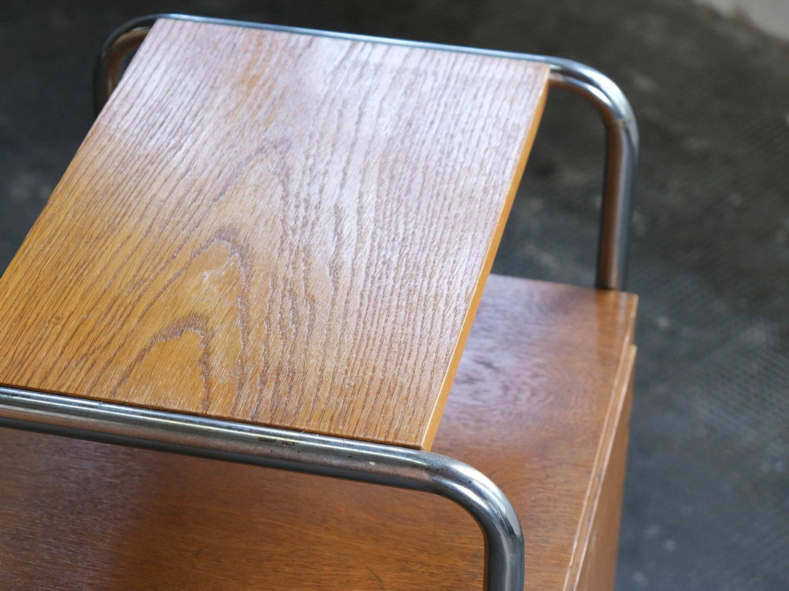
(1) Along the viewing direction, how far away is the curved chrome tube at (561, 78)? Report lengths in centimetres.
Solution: About 119.5 cm from the camera.
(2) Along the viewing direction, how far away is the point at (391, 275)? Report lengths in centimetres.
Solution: About 103.3 cm from the camera.
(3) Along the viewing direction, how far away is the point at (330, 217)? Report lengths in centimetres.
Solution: About 107.6 cm from the camera.
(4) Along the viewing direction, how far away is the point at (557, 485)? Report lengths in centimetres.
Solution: About 116.8 cm from the camera.
